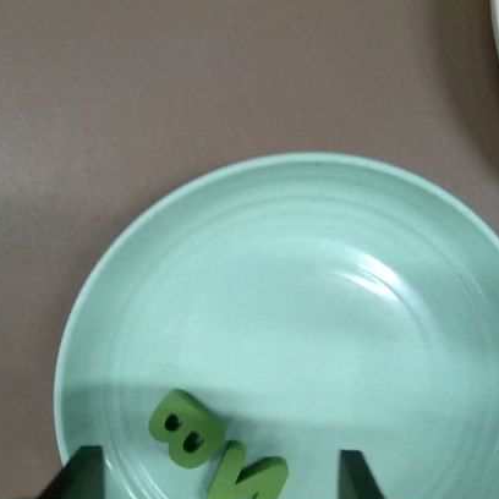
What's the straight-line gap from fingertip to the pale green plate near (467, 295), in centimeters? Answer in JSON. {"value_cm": 12.2}
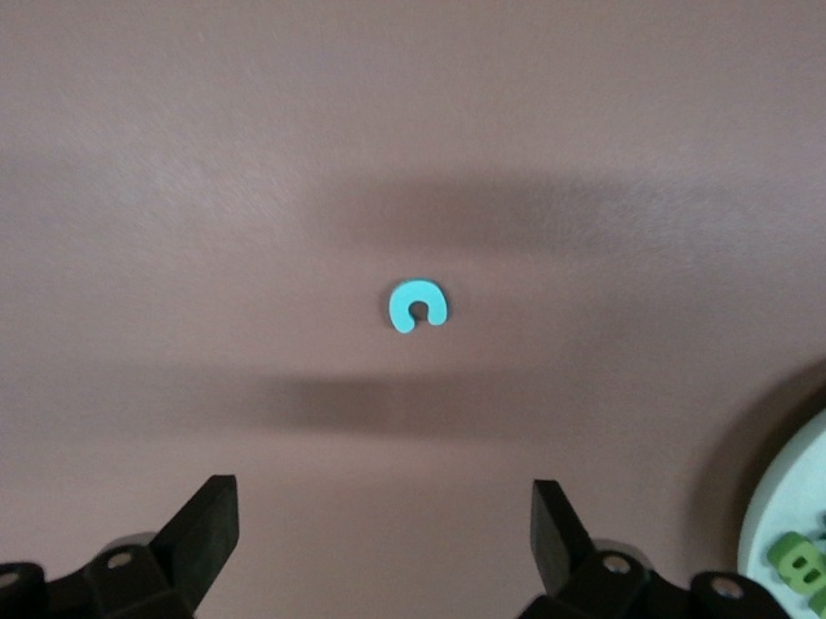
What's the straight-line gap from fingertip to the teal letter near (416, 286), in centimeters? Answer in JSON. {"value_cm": 8.8}
